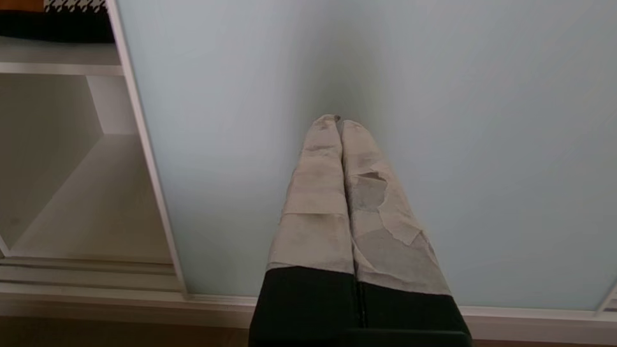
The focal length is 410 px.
**Question:** The spot at (136, 282) is how far from the camera (centimetres)?
**Answer:** about 81.7 cm

**Question:** The spot at (69, 149) is how far from the camera (centimetres)?
**Answer:** about 100.4 cm

**Question:** The spot at (515, 300) is how far from the camera (centimetres)?
**Answer:** about 78.8 cm

**Question:** The spot at (181, 50) is how far from the camera (centimetres)?
**Answer:** about 50.8 cm

